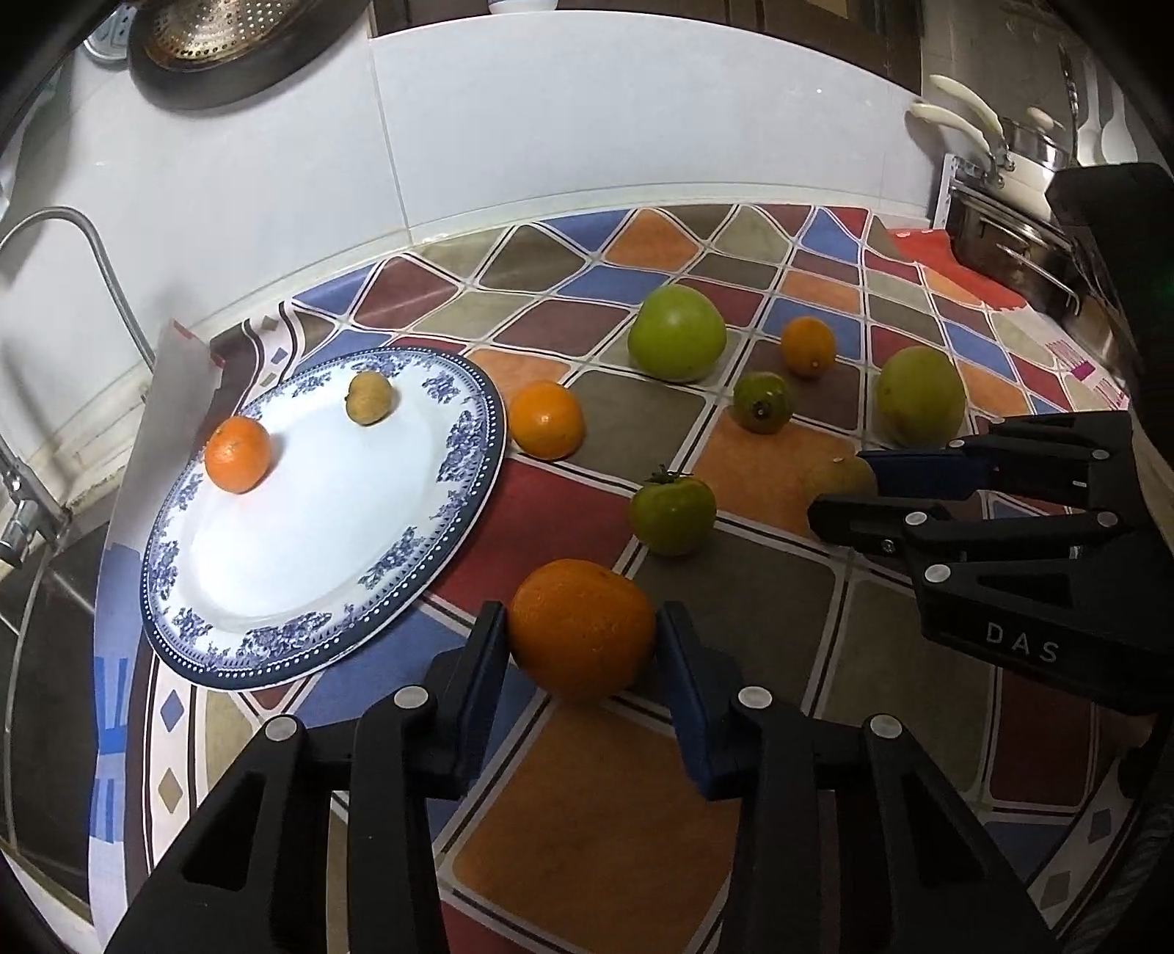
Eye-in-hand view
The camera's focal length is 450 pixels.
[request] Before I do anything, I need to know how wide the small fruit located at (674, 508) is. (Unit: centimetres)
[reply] 2.8
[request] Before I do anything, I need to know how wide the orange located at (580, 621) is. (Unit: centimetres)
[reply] 3.7
